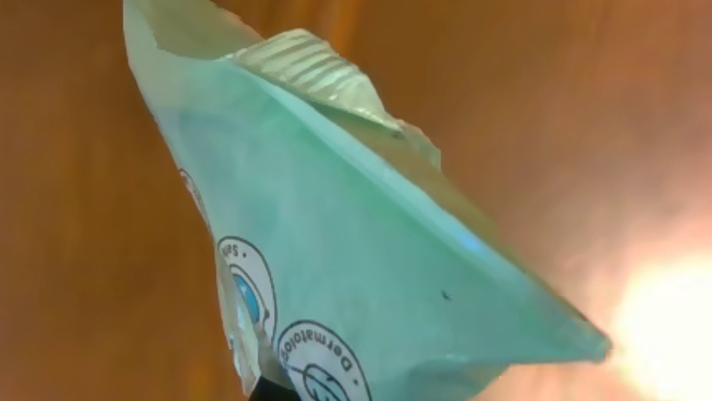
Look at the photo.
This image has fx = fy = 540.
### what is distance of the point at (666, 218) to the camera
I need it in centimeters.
27 centimeters.

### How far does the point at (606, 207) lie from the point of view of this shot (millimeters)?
269 millimeters from the camera.

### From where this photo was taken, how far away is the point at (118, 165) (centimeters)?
Maybe 28 centimeters.

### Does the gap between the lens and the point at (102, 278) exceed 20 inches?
No

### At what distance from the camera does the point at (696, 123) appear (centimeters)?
Depth: 26 centimeters.

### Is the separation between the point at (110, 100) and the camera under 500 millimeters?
Yes

